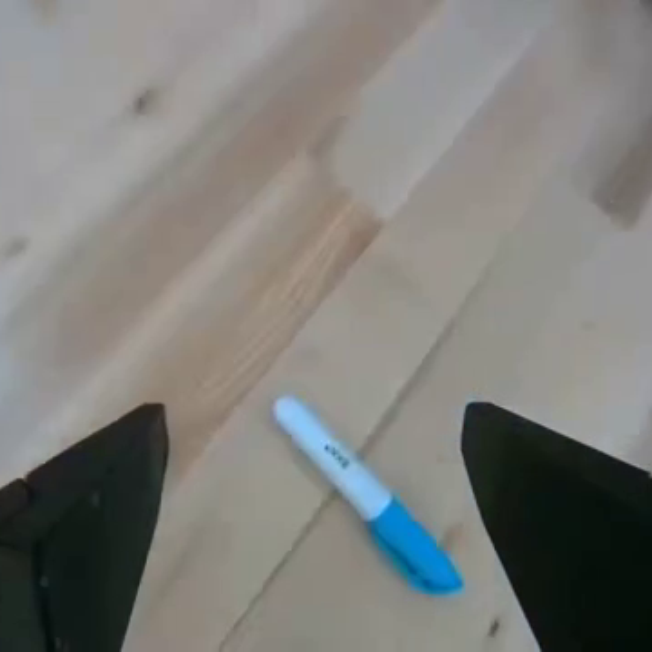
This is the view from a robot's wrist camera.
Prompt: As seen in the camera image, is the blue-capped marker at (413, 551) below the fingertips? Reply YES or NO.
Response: YES

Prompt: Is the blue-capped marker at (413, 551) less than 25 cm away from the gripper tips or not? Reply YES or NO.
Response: YES

